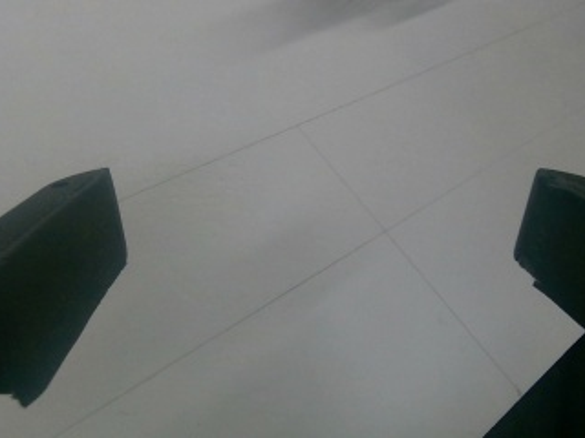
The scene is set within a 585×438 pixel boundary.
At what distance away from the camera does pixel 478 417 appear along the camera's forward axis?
0.623 ft

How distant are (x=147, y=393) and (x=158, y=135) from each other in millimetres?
149

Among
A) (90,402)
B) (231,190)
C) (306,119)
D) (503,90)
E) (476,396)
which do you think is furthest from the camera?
(503,90)

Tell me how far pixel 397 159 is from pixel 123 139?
0.574 feet

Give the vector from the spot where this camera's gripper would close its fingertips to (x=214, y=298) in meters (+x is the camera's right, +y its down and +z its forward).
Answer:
(-0.045, 0.045, 0.094)

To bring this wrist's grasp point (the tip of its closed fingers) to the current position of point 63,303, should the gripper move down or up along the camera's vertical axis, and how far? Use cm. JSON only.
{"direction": "down", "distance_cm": 1.9}

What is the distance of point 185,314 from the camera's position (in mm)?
195

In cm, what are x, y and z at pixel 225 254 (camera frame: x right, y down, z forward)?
(-3.6, 1.9, 21.4)

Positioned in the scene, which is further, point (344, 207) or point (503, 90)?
point (503, 90)

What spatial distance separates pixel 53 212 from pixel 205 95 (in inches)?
8.69

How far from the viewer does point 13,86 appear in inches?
9.86

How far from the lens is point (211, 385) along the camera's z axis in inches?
7.10

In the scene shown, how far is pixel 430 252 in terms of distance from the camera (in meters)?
0.23

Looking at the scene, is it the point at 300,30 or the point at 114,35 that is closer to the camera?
the point at 114,35

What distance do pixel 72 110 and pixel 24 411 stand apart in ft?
0.56

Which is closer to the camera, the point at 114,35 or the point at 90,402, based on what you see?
the point at 90,402

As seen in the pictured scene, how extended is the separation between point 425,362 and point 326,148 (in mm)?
141

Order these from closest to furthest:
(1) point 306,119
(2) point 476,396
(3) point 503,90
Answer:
1. (2) point 476,396
2. (1) point 306,119
3. (3) point 503,90

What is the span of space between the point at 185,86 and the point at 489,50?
25.7cm

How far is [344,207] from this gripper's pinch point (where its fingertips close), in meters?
0.14

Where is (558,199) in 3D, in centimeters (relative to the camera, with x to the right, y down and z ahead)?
(5.2, -0.4, 7.6)

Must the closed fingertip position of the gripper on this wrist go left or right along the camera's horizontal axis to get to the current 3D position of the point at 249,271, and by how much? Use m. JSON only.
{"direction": "left", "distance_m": 0.028}

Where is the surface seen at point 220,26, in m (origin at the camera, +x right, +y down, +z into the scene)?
(-0.056, -0.150, 0.307)

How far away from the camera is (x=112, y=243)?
82 millimetres

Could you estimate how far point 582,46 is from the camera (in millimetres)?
361

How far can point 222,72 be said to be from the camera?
283 mm

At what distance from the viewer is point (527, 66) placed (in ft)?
1.10
